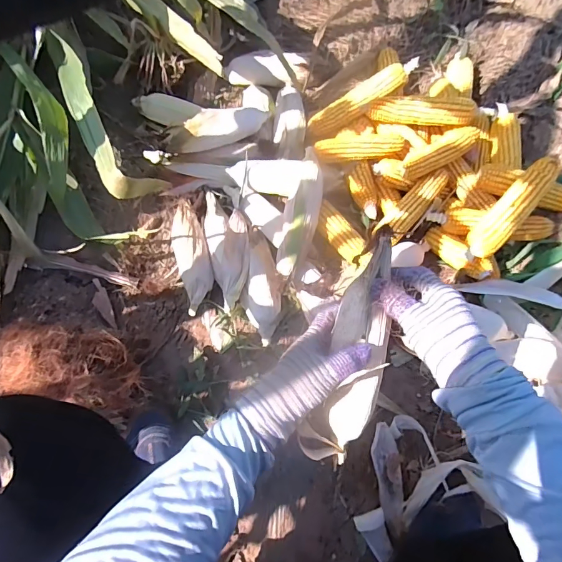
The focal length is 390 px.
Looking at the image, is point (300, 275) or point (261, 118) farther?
point (261, 118)

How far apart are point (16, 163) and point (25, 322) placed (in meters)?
0.33

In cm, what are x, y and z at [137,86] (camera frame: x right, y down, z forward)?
(-30.7, -41.3, 83.7)

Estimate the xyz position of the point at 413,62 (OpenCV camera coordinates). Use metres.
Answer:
(0.250, -0.415, 0.775)

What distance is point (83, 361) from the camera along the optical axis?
59.8 cm

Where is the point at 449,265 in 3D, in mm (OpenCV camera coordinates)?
(306, -28, 734)

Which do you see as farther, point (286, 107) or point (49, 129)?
point (286, 107)

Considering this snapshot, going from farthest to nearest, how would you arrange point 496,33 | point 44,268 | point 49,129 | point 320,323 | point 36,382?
point 496,33, point 44,268, point 49,129, point 36,382, point 320,323

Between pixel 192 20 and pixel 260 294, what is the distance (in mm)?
532

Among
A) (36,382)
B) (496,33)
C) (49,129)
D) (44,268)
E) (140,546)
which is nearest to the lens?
(140,546)

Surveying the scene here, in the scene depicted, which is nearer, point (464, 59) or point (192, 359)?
point (192, 359)

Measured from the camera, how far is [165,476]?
0.32 meters

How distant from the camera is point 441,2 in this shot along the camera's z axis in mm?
944

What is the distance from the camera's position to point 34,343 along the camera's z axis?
567 millimetres

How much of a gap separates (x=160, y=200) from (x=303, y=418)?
0.60m

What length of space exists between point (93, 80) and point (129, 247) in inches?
14.76

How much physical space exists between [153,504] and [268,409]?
4.61 inches

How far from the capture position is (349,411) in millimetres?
671

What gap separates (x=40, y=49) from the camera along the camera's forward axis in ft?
2.32

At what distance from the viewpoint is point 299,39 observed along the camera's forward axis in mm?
941

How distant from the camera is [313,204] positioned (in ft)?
2.38

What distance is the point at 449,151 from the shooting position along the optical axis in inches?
28.26

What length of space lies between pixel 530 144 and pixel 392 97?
28.3 centimetres
